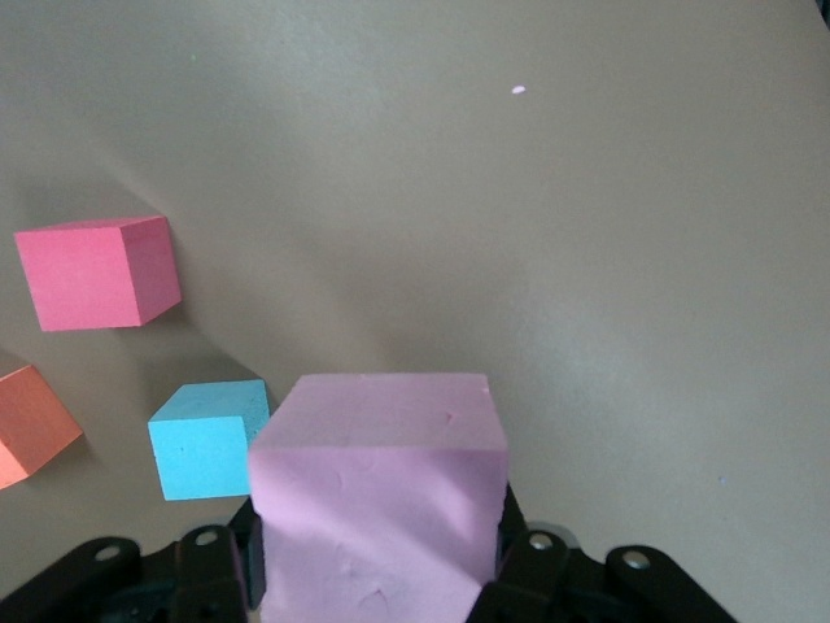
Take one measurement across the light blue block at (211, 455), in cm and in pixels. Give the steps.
True span ≈ 8.0 cm
Opposite edges: (206, 383), (214, 496)
Apparent span = √((214 - 206)² + (496 - 383)²) = 113 px
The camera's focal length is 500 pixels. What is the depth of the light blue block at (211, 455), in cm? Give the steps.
Distance from the camera = focal length · true span / apparent span = 500 · 8.0 / 113 = 35.4 cm
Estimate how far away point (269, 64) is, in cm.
31.7
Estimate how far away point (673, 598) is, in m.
0.093
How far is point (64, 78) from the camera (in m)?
0.313
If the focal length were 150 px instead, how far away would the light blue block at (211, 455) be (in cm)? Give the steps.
Distance from the camera = focal length · true span / apparent span = 150 · 8.0 / 113 = 10.6 cm
